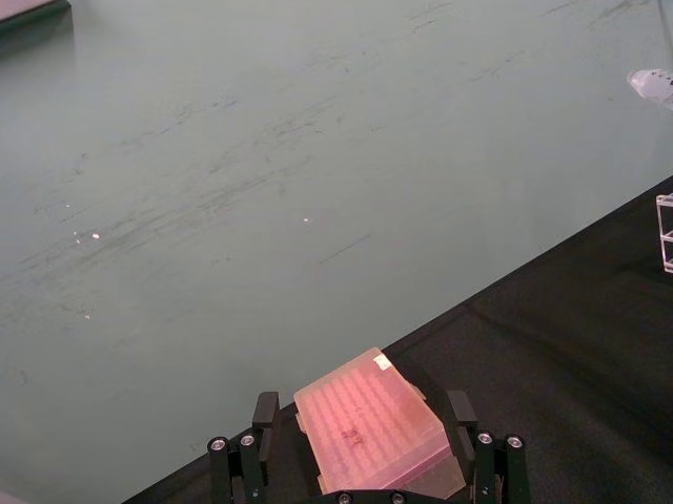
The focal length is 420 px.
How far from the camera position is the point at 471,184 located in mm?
830

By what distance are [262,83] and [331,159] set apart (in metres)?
0.17

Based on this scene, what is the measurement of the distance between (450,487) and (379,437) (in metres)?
0.05

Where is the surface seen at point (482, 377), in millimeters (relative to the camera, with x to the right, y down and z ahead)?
(115, 105, 331)

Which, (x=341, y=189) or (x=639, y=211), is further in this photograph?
(x=341, y=189)

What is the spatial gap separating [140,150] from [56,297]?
0.835 feet

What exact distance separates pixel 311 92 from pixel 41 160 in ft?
1.35

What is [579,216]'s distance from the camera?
956 mm

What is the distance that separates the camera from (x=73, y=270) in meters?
0.62

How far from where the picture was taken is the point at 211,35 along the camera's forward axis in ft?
2.04

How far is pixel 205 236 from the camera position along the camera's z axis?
67.6 cm

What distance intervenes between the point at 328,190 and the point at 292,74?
200mm

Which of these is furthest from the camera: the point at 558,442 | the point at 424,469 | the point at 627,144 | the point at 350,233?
the point at 627,144

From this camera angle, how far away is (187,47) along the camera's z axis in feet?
2.01

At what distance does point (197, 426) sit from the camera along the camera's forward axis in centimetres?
73.5

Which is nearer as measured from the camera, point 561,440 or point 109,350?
point 561,440

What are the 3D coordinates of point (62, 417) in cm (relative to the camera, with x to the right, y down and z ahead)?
(-43.7, 27.1, 65.0)

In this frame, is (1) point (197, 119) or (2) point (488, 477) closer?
(2) point (488, 477)

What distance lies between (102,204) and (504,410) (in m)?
0.60

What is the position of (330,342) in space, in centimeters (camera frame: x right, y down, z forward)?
(-1.5, 18.5, 79.6)

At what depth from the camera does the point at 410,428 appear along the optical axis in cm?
24.6

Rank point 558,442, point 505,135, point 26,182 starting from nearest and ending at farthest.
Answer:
point 558,442 → point 26,182 → point 505,135

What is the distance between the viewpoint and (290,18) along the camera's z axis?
0.65 metres
